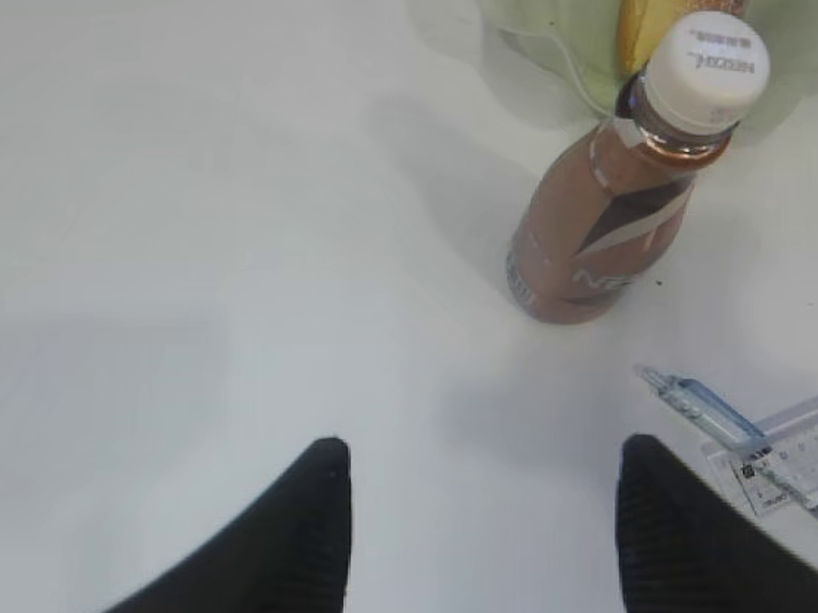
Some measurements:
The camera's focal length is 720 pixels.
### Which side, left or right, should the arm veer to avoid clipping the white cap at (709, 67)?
left

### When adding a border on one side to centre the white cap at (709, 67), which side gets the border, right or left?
right

